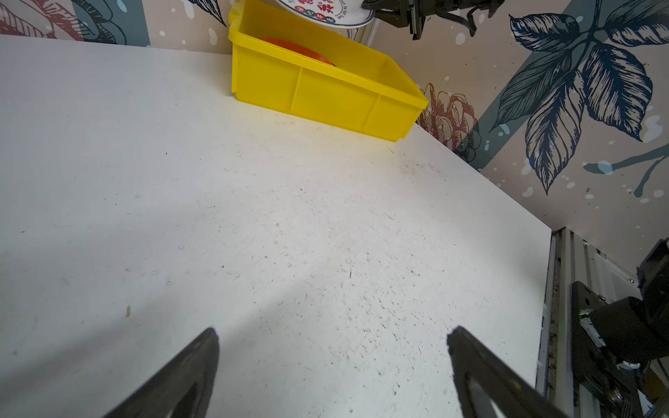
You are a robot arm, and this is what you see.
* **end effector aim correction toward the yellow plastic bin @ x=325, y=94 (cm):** 1.2 to the left; 6.3 up
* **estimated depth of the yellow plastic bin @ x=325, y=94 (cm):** 41.2
